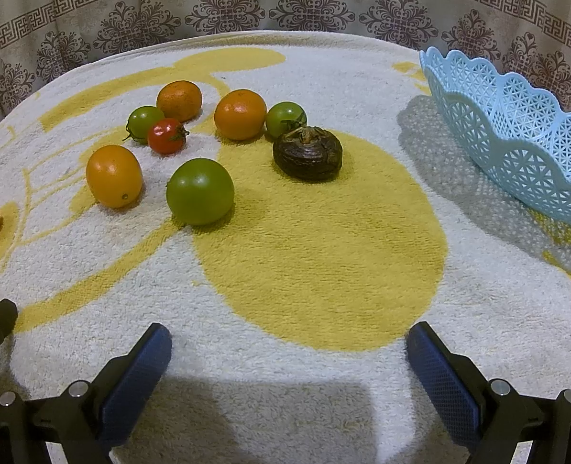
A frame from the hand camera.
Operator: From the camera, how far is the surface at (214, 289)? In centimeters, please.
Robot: 12.4 cm.
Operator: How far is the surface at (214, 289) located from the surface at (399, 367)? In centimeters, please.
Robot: 8.3 cm.
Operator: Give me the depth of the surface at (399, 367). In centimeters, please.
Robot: 9.8 cm.
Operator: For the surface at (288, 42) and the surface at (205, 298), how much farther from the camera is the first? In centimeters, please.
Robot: 24.7 cm.
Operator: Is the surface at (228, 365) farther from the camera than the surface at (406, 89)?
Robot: No.
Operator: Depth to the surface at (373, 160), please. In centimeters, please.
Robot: 17.9 cm.
